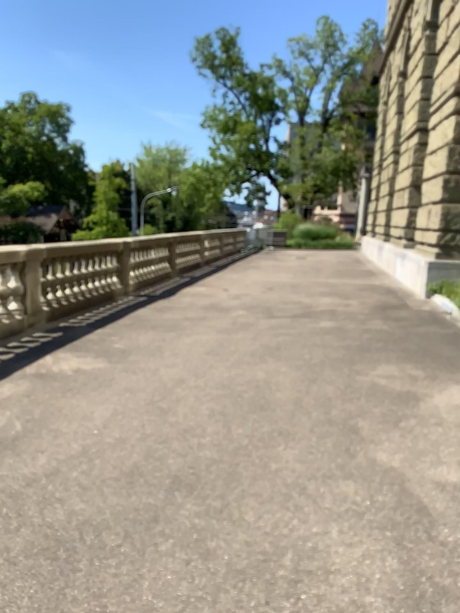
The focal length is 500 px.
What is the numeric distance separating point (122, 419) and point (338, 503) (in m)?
1.70

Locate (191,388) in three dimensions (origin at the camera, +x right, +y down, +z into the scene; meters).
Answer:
(-0.32, 0.77, 4.34)

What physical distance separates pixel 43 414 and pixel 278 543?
215 centimetres

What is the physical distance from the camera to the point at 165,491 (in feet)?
8.81

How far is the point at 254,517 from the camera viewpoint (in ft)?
8.09

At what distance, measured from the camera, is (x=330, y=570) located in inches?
83.3

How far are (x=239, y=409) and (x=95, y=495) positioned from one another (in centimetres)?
142

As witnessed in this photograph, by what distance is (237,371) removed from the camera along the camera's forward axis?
480 cm

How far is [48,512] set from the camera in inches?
98.0

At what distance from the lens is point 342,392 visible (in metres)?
4.13

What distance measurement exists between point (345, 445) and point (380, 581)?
47.4 inches

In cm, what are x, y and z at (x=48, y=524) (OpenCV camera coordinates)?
(-87, 108, 240)

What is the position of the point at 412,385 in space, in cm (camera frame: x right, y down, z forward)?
(155, 73, 424)

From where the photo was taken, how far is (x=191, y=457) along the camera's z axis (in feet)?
10.0

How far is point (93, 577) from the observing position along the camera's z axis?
6.78 ft

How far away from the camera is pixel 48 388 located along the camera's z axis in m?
4.39

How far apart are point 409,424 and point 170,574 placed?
2117 millimetres
